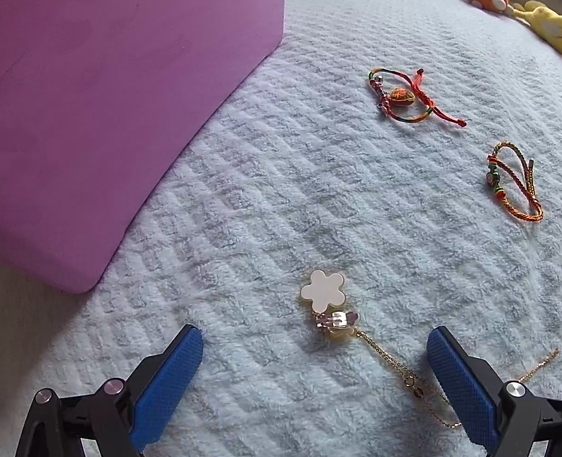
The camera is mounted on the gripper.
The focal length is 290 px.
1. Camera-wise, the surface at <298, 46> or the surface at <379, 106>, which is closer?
the surface at <379, 106>
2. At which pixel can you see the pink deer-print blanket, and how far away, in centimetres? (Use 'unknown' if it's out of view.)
unknown
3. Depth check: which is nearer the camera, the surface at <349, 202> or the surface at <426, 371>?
the surface at <426, 371>
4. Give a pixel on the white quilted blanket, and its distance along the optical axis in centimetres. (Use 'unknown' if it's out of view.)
<315, 197>, 15.1 cm
